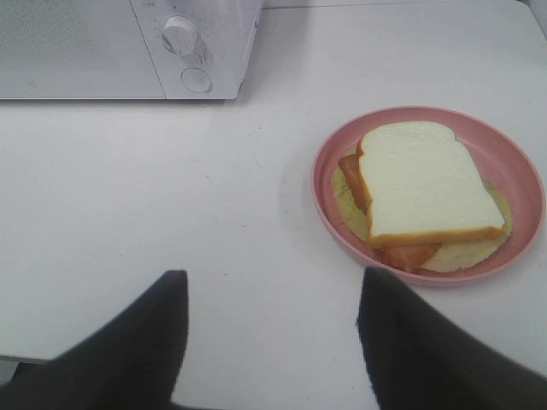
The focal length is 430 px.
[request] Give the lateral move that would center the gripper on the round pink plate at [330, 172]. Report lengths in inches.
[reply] 2.5 in right, approximately.
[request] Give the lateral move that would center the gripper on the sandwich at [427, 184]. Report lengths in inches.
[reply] 5.5 in right, approximately.
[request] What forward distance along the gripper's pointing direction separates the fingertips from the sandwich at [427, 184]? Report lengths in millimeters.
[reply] Around 249 mm to go.
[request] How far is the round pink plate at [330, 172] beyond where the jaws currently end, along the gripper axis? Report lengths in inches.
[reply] Around 12.3 in to go.
